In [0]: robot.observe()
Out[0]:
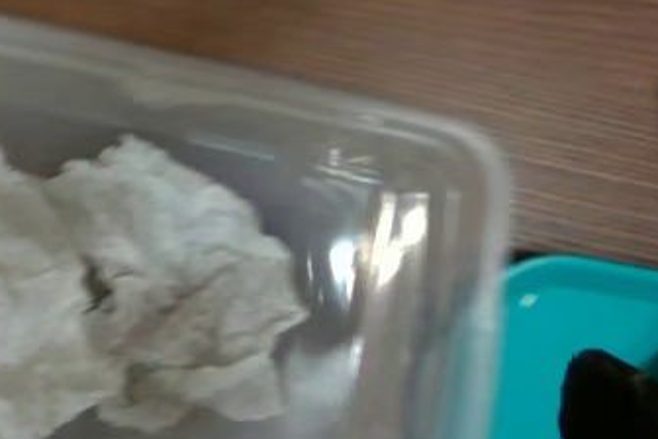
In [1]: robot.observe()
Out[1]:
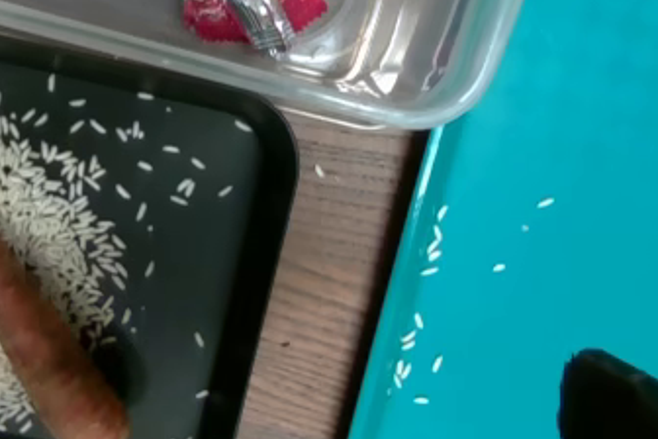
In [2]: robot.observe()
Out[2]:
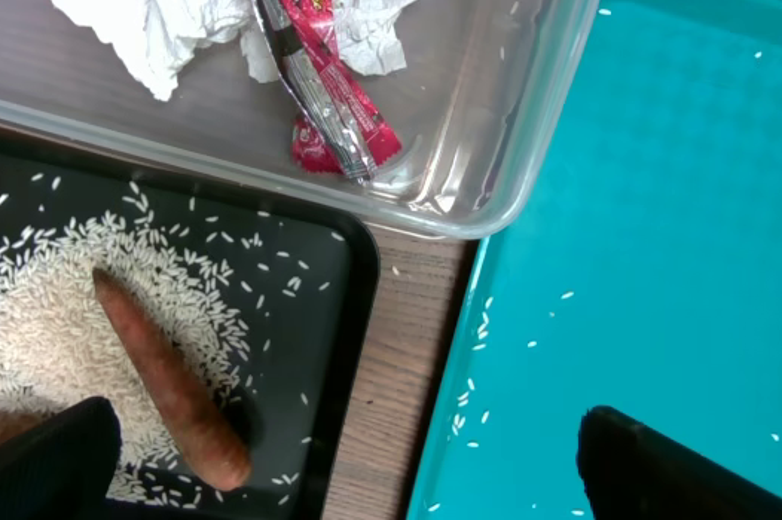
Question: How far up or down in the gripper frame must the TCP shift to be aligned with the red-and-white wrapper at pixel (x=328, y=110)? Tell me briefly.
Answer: About 37 mm up.

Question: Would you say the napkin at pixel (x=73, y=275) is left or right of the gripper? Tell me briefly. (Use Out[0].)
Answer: Left, no doubt.

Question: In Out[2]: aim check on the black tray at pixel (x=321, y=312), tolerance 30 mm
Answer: Nope

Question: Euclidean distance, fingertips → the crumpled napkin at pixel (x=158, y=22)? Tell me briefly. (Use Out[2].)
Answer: My estimate: 184 mm.

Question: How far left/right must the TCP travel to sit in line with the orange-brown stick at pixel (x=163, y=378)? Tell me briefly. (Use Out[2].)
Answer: 89 mm left, roughly.

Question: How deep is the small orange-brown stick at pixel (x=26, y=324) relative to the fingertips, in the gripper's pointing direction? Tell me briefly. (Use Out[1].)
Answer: 107 mm more.

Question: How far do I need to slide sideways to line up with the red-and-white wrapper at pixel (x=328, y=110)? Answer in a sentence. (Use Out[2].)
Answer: That's 10 mm left.

